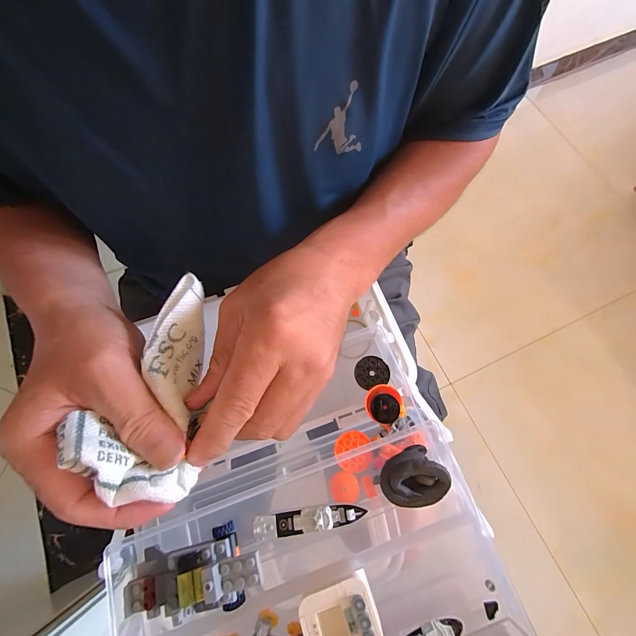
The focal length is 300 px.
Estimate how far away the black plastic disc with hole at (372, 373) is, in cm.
27.2
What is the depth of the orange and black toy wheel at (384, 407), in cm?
24.9
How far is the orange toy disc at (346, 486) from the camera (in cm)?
24.1
